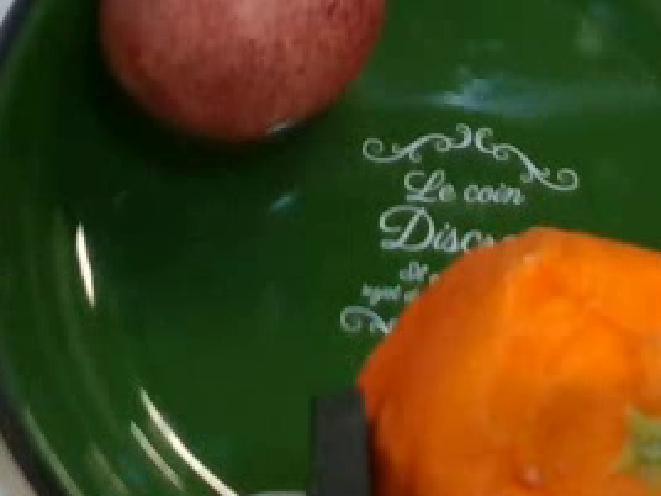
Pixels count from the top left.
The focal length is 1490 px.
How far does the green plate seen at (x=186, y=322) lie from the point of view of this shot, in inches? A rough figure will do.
Along the camera's viewing axis, the green plate seen at (x=186, y=322) is 14 in out.
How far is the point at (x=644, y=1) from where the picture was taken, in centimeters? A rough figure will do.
From the lens, the point at (x=644, y=1) is about 38 cm away.
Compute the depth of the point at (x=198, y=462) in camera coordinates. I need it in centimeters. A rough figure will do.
From the lens, the point at (x=198, y=462) is about 34 cm away.
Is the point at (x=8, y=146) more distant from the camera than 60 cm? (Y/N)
N.
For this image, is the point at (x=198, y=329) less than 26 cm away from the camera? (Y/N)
N.
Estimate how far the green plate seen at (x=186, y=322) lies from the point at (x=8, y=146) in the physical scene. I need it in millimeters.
In the real scene, the point at (x=8, y=146) and the green plate seen at (x=186, y=322) are separated by 57 mm, point to point.
